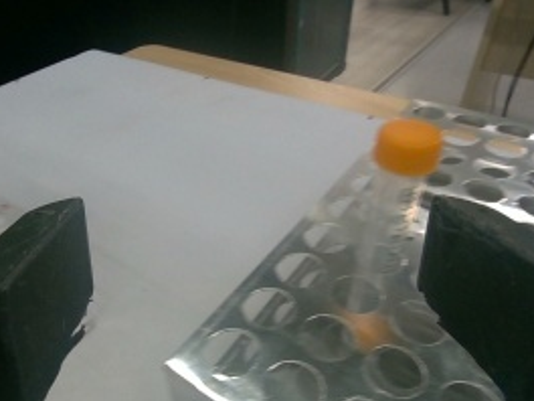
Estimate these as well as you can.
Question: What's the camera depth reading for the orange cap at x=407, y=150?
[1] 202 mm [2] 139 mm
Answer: 2

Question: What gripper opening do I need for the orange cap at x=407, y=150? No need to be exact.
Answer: 20 mm

